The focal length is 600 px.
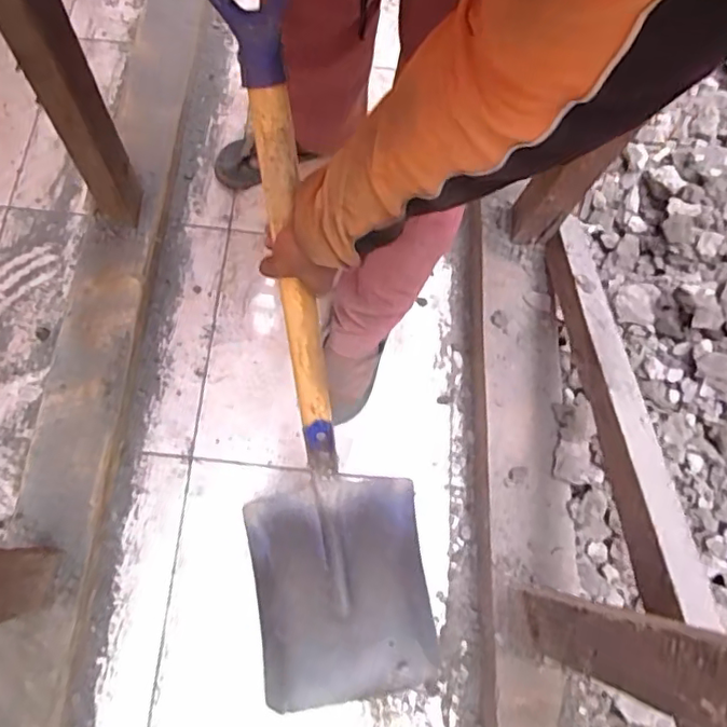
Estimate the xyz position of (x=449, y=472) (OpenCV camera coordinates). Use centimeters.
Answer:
(13.1, 16.7, 100.2)

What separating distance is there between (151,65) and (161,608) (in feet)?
3.018

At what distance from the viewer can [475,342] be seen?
1.052 metres

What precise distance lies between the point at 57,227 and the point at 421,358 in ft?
2.278

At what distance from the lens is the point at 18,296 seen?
0.988m

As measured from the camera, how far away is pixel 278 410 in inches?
38.96

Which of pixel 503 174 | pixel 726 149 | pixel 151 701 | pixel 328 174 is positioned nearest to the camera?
pixel 503 174

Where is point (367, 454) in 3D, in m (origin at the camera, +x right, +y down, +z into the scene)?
(0.002, 0.141, 0.997)

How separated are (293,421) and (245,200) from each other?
0.417m

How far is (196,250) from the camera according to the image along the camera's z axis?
3.428ft

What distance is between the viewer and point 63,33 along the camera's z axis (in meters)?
0.588

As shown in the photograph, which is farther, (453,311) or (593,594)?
(453,311)

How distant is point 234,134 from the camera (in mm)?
1116

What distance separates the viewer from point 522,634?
0.862 meters

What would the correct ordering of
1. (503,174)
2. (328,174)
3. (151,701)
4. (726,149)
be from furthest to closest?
(726,149) > (151,701) > (328,174) > (503,174)

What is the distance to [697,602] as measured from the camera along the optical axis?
0.605 metres

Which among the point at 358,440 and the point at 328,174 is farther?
the point at 358,440

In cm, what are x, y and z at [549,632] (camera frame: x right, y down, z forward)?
(19.9, 28.9, 72.5)

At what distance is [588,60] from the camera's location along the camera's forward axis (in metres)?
0.298

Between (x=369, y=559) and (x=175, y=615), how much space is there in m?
0.295

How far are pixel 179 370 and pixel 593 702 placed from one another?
736mm

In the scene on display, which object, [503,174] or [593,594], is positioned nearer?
[503,174]

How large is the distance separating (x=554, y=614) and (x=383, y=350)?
467mm
